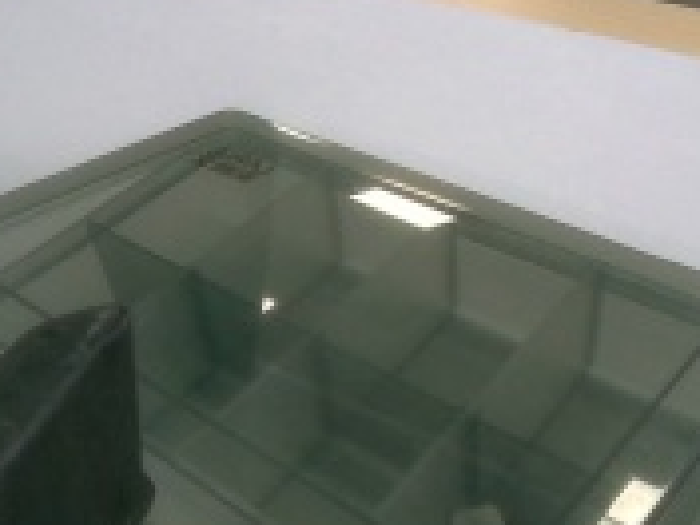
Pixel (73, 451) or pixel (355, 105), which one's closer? pixel (73, 451)
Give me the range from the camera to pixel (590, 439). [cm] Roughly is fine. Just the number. 24
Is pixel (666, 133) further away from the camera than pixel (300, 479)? yes
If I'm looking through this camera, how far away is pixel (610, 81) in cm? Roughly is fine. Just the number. 40
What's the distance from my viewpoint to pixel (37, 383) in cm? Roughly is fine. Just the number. 8
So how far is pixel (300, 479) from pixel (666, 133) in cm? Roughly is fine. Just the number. 22
